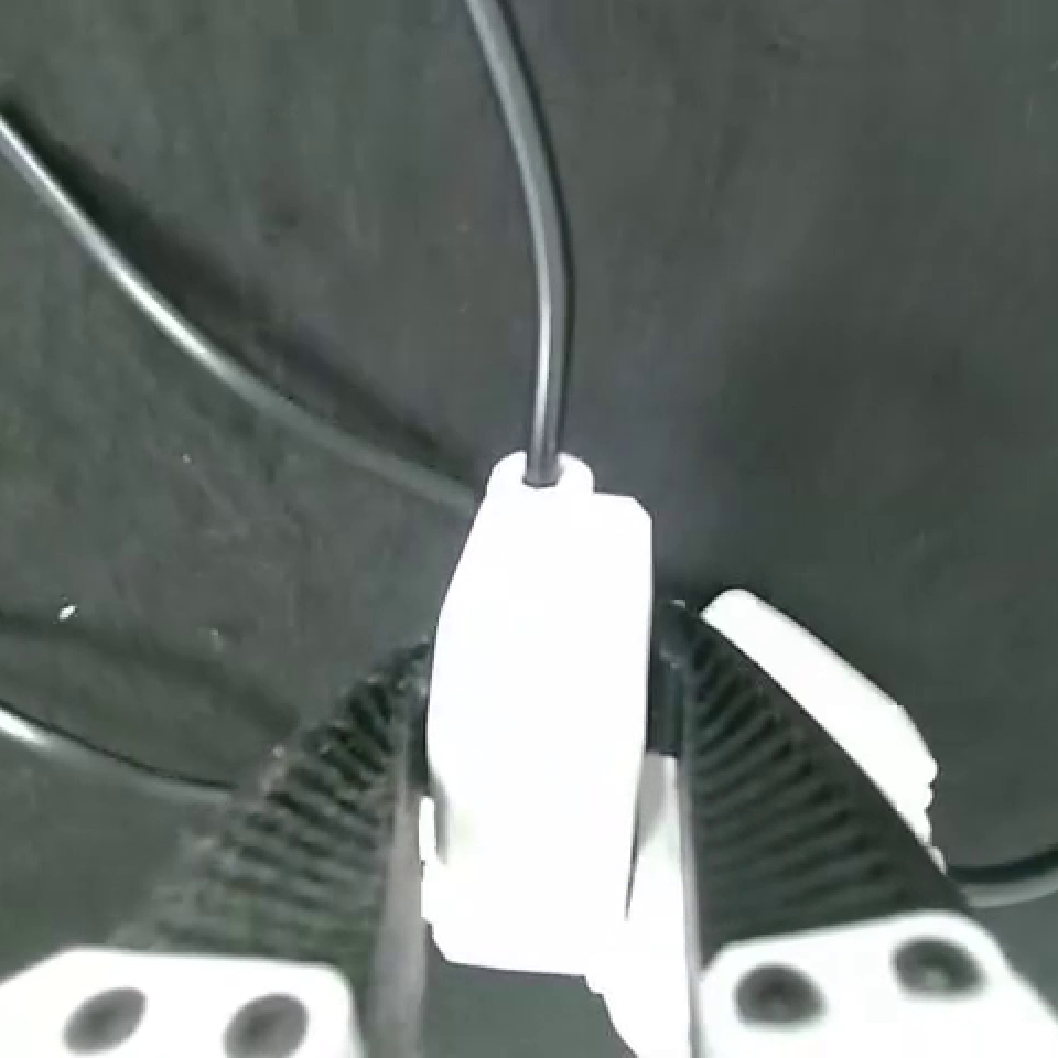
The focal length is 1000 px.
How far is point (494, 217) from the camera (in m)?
0.15
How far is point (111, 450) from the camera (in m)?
0.17
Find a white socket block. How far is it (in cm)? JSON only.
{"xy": [538, 728], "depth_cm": 11.1}
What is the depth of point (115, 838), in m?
0.20
